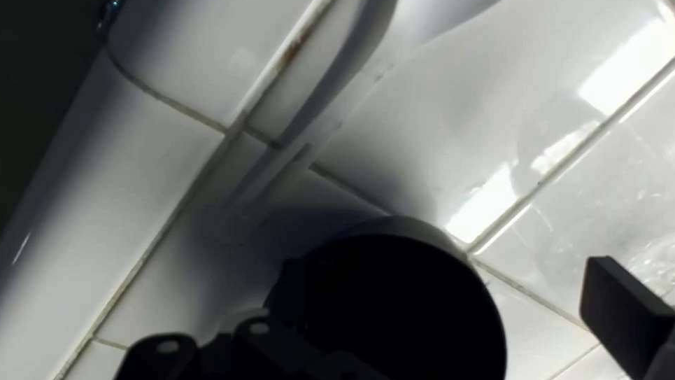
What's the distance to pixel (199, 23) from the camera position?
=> Pixel (199, 23) has a depth from the camera of 14.3 centimetres.
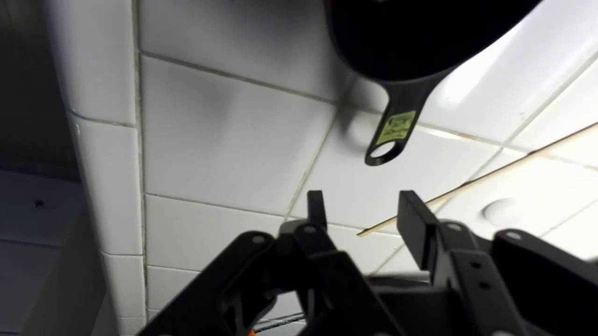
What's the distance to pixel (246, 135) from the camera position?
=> Pixel (246, 135) has a depth from the camera of 20.5 centimetres.
